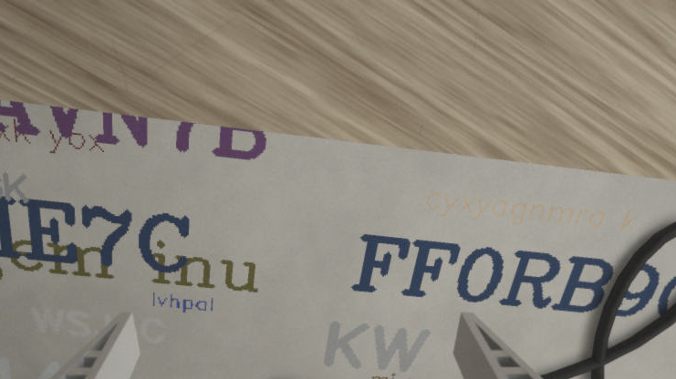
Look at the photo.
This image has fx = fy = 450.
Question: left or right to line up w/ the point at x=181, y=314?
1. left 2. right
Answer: 1. left

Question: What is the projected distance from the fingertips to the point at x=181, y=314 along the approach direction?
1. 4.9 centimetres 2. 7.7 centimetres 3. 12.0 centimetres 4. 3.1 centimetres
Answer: 2. 7.7 centimetres

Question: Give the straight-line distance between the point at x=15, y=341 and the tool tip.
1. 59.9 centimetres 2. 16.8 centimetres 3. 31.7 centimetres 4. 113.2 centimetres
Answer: 2. 16.8 centimetres

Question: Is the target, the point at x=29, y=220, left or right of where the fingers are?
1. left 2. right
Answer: 1. left

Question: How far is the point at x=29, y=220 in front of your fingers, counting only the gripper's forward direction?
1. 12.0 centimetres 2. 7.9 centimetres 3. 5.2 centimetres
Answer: 2. 7.9 centimetres

